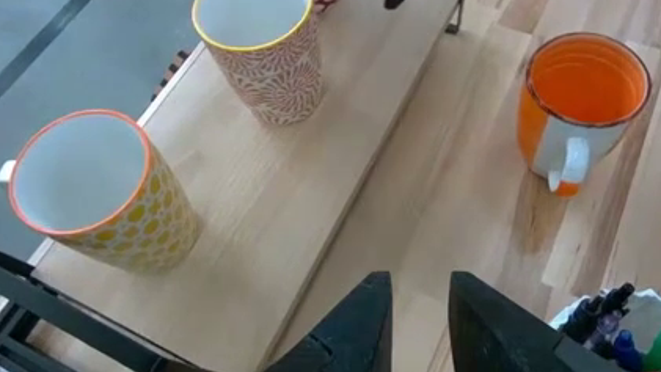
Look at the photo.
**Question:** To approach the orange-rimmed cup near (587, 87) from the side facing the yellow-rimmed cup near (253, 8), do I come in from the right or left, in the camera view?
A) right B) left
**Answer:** B)

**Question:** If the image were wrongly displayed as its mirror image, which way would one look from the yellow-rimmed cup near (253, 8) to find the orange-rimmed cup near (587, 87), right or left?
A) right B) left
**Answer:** B)

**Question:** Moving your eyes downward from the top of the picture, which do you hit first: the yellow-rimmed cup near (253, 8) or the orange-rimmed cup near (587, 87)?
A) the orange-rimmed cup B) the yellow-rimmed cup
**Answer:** B)

